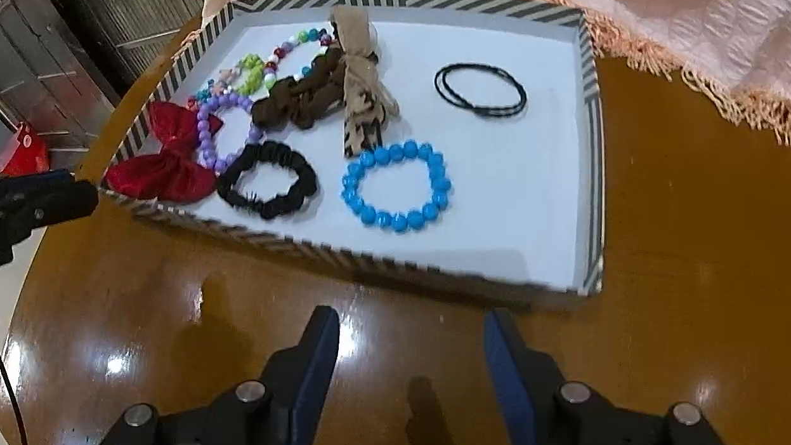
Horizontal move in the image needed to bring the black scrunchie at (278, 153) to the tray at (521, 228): right.
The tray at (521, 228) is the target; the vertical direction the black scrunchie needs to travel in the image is down.
